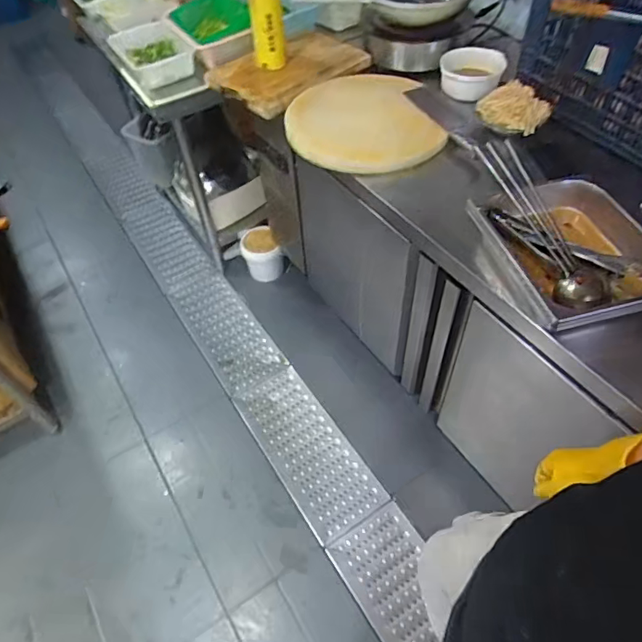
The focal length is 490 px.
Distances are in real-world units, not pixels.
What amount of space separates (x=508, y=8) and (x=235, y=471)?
1523 mm

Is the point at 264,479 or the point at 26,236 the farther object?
the point at 26,236

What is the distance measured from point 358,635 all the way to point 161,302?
4.338 feet

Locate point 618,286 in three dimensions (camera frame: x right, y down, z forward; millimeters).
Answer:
(502, -59, 836)

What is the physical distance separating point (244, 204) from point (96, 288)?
2.431 feet

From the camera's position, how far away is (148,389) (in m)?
1.720

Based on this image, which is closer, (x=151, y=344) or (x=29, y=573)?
(x=29, y=573)

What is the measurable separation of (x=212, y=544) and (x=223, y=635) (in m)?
0.219

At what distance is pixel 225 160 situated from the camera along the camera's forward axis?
1826 millimetres

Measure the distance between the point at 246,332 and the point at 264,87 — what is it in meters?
0.818

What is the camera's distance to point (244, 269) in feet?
6.434

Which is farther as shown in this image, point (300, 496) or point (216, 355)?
point (216, 355)

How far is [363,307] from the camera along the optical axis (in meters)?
1.630

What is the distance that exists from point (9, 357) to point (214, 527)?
0.768 m

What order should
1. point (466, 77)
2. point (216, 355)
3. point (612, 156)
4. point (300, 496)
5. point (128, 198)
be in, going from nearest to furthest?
point (612, 156)
point (466, 77)
point (300, 496)
point (216, 355)
point (128, 198)

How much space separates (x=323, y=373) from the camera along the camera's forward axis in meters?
1.707

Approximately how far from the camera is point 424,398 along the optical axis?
1397 millimetres

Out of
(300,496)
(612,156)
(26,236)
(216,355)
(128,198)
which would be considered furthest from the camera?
(128,198)

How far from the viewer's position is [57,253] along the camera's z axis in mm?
2130

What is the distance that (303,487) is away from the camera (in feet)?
4.744

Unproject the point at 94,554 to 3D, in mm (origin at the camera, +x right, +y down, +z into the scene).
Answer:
(-620, 639, 1352)

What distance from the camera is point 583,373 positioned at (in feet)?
2.657

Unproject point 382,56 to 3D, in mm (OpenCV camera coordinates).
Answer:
(168, -716, 1343)
